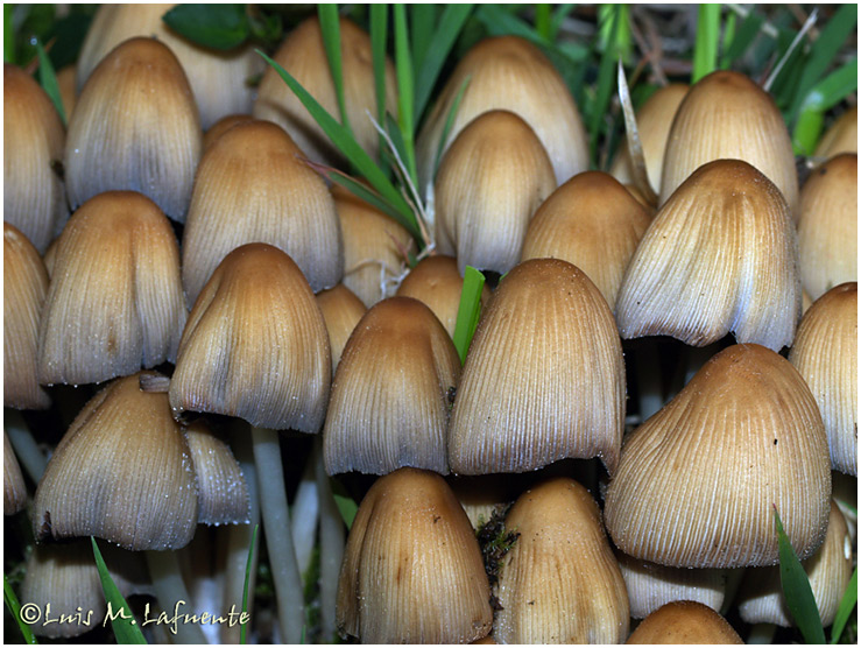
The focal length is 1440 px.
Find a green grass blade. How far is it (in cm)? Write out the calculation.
Pixel: (352, 150)
Opposite edges: (259, 50), (422, 244)
Size in pixels = √((422 - 259)² + (244 - 50)²) = 253 px
Real size ≈ 3.8 cm
Depth = focal length × real size / size in pixels = 1440 × 3.8 / 253 = 21.6 cm
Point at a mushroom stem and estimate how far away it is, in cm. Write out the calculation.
Pixel: (280, 533)
Opposite edges: (263, 428), (296, 642)
Size in pixels = √((296 - 263)² + (642 - 428)²) = 217 px
Real size ≈ 3.2 cm
Depth = focal length × real size / size in pixels = 1440 × 3.2 / 217 = 21.2 cm
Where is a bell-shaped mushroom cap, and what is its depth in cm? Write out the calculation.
Pixel: (725, 467)
Opposite edges: (629, 554), (809, 391)
Size in pixels = √((809 - 629)² + (554 - 391)²) = 243 px
Real size ≈ 3.0 cm
Depth = focal length × real size / size in pixels = 1440 × 3.0 / 243 = 17.8 cm
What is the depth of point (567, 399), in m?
0.182
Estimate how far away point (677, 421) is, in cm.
18.5
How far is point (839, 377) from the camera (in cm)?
19.4
